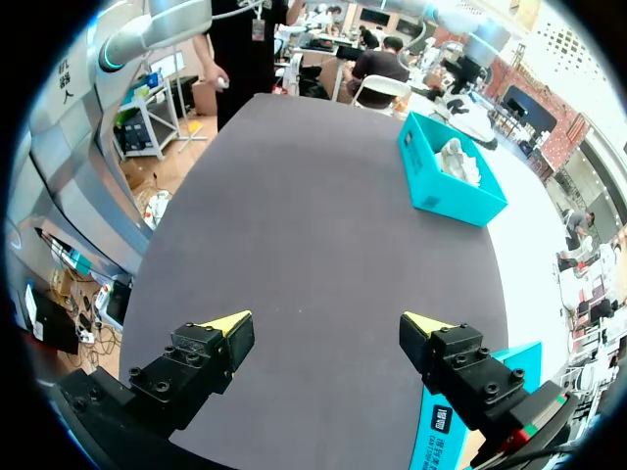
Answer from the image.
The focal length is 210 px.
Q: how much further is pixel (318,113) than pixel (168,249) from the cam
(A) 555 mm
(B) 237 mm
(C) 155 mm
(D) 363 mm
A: D
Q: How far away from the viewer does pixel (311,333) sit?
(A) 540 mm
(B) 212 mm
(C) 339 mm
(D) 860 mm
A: C
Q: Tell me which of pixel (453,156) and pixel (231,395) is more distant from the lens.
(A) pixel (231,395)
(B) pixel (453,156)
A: B
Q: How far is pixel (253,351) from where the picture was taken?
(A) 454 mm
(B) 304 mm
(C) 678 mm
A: B
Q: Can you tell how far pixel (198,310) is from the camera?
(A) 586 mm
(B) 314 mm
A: B
